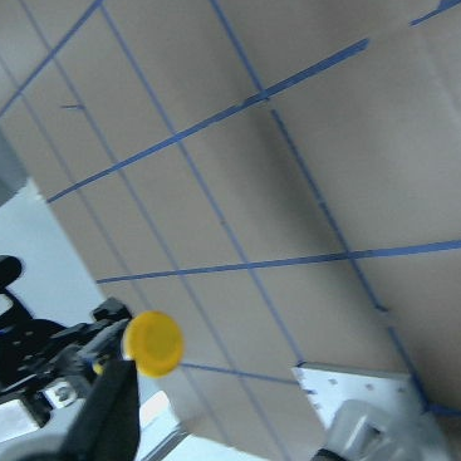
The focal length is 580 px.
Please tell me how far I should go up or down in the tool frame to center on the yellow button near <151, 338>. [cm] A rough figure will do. 10 centimeters down
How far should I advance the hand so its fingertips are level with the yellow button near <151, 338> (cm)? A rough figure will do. 24 centimeters
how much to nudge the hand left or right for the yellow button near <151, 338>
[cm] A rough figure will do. 10 centimeters to the left
